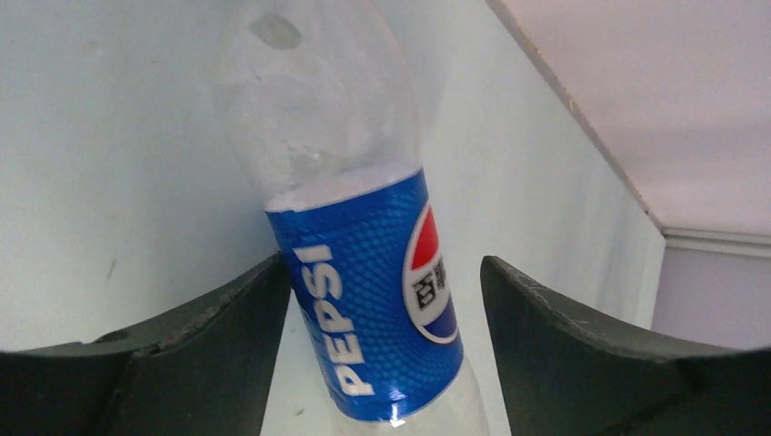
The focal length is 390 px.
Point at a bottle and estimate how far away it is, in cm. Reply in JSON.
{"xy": [314, 102], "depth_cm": 15.9}
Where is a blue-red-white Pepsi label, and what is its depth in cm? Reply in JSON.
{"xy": [360, 242], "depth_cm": 11.5}
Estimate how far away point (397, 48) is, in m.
0.189
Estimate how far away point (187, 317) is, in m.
0.088
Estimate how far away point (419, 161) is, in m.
0.205
